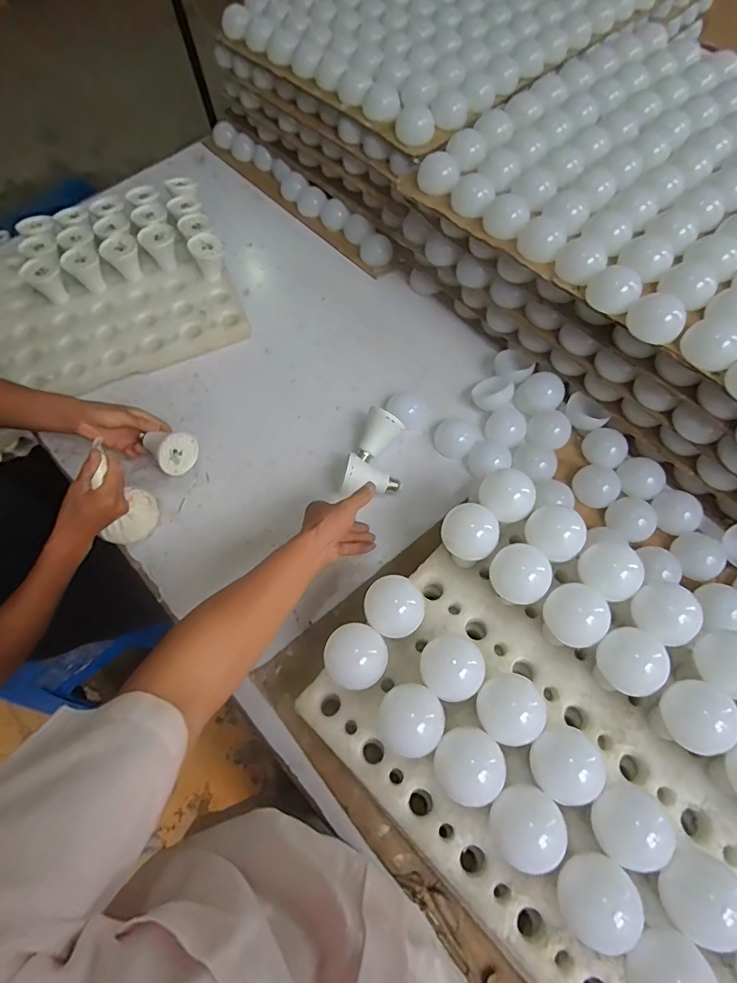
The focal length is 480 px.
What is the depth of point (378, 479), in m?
0.68
